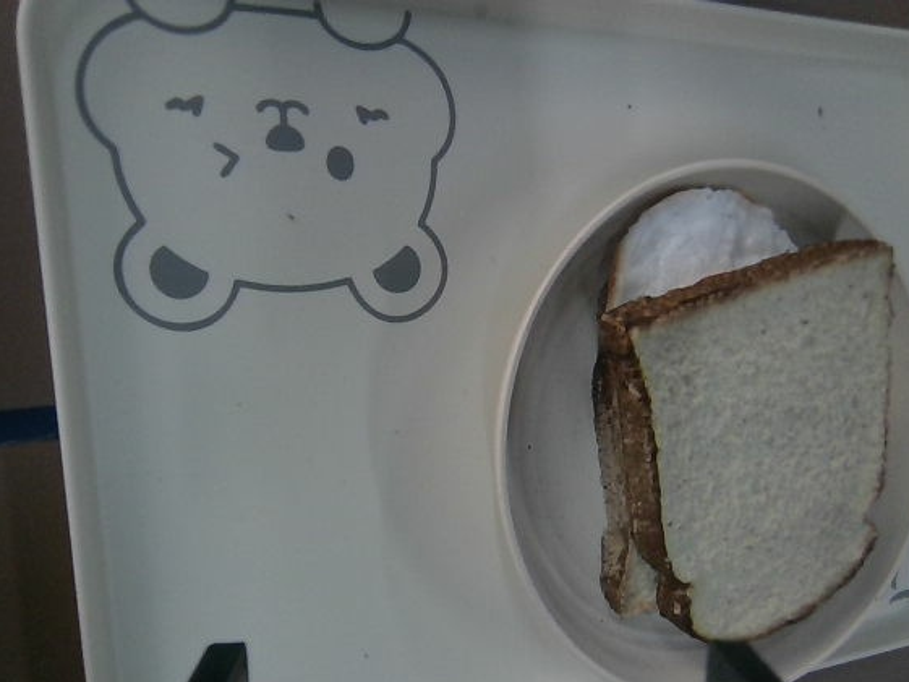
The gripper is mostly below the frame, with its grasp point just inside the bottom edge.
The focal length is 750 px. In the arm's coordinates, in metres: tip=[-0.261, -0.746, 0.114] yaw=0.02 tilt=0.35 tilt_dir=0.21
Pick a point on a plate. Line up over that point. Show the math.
Plate: pixel (546, 457)
Going straight down, the gripper lands at: (359, 555)
Offset right in the image ≈ 0.069 m
Offset up in the image ≈ 0.028 m
Image right, in the arm's axes = (cos(yaw), sin(yaw)) = (cos(0.02), sin(0.02)) = (1.000, 0.020)
Image up, in the arm's axes = (-sin(yaw), cos(yaw)) = (-0.020, 1.000)
Move = offset right × image right + offset up × image up = 0.069 × (1.000, 0.020) + 0.028 × (-0.020, 1.000) = (0.068, 0.029) m
Goal = tip + move = (-0.261, -0.746) + (0.068, 0.029) = (-0.193, -0.717) m
Length of the move = √(0.068² + 0.029²) = 0.074 m
Lined up before the move (within 0.02 m)? 0.074 ≥ 0.02, so no
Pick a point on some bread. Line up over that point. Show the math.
Bread: pixel (741, 381)
Going straight down, the gripper lands at: (359, 555)
Offset right in the image ≈ 0.117 m
Offset up in the image ≈ 0.055 m
Image right, in the arm's axes = (cos(yaw), sin(yaw)) = (cos(0.02), sin(0.02)) = (1.000, 0.020)
Image up, in the arm's axes = (-sin(yaw), cos(yaw)) = (-0.020, 1.000)
Move = offset right × image right + offset up × image up = 0.117 × (1.000, 0.020) + 0.055 × (-0.020, 1.000) = (0.116, 0.057) m
Goal = tip + move = (-0.261, -0.746) + (0.116, 0.057) = (-0.145, -0.689) m
Length of the move = √(0.116² + 0.057²) = 0.129 m
Lined up before the move (within 0.02 m)? 0.129 ≥ 0.02, so no
